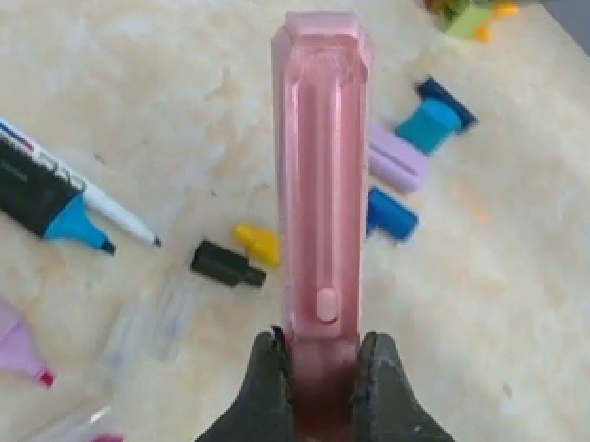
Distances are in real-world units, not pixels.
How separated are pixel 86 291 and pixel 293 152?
257 mm

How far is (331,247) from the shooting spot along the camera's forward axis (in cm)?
11.7

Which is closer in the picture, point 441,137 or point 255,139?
point 255,139

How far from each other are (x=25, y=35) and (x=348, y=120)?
0.328 m

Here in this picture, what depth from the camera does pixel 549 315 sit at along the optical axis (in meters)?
0.462

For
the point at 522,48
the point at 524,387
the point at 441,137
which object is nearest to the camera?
the point at 524,387

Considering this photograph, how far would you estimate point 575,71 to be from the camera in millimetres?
591

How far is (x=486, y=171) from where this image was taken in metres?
0.497

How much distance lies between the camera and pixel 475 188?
1.592ft

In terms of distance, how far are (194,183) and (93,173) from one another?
0.158 ft

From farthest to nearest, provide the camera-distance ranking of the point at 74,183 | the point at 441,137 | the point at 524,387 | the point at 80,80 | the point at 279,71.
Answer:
the point at 441,137 > the point at 524,387 > the point at 80,80 > the point at 74,183 > the point at 279,71

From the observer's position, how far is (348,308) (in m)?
0.122

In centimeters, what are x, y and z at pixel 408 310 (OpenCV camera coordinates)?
(5.9, 4.6, 42.1)

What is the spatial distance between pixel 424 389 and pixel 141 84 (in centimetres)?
20.7

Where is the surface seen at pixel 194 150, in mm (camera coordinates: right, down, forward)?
(-49, -35, 410)

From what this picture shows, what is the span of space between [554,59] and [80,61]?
0.343 m

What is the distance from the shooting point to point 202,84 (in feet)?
1.422

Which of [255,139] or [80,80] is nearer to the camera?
[80,80]

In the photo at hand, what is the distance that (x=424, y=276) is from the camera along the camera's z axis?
1.434 ft

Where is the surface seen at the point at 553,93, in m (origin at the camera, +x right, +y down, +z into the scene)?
(0.180, -0.088, 0.565)

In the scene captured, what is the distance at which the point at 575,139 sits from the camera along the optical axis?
55.3 cm

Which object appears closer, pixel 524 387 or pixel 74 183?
pixel 74 183

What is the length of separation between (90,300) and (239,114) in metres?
0.136
